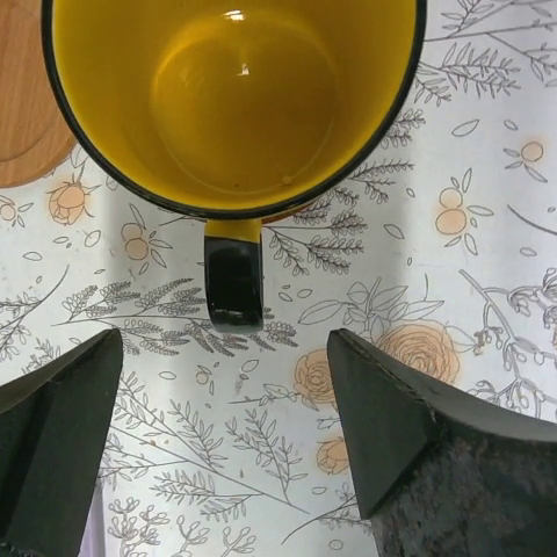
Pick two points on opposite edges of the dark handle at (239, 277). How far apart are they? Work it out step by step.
Real size ≈ 1.5 cm
Edge pixels: (205, 277), (262, 277)
Size in the image = 262 - 205 = 57 px
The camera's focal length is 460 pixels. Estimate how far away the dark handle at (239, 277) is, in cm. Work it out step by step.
Distance from the camera = focal length · real size / size in the image = 460 · 1.5 / 57 = 12.1 cm
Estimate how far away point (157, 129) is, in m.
0.181
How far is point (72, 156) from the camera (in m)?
0.205
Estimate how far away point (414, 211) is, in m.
0.196
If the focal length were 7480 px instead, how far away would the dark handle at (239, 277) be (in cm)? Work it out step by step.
Distance from the camera = focal length · real size / size in the image = 7480 · 1.5 / 57 = 196.8 cm
